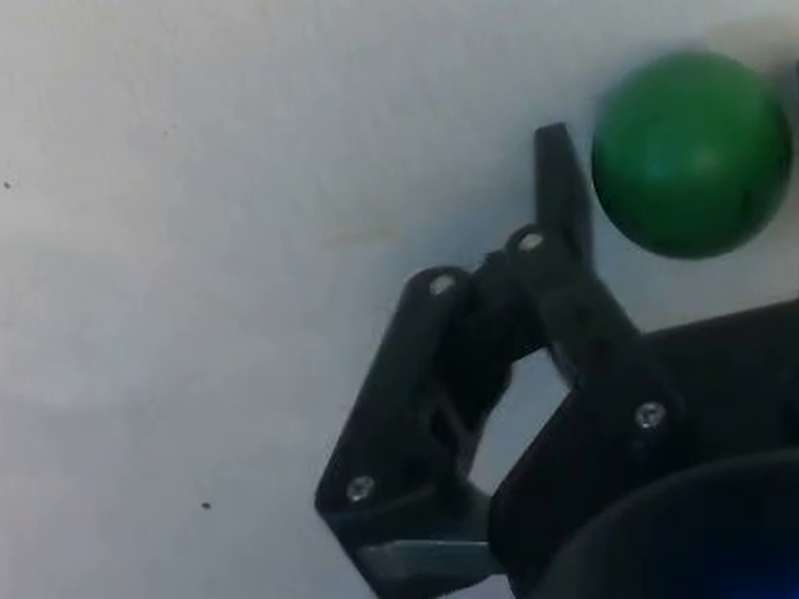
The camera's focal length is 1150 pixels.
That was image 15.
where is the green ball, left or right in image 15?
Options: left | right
right
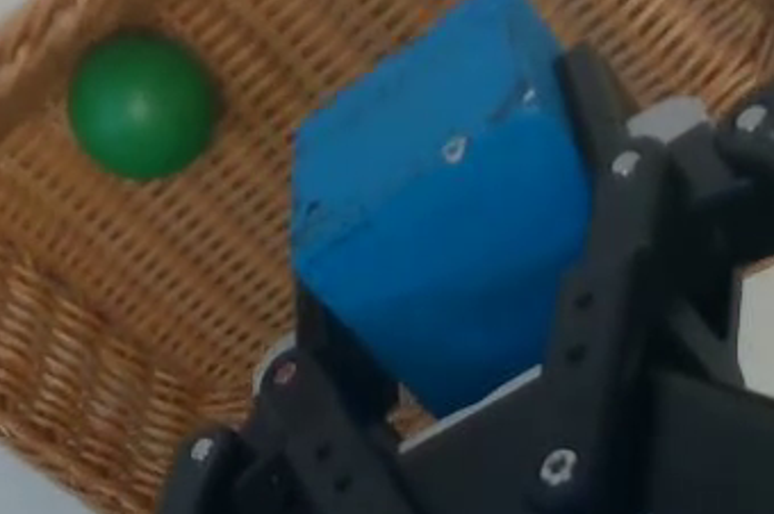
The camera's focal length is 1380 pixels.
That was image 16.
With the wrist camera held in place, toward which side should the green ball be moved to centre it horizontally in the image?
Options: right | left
right
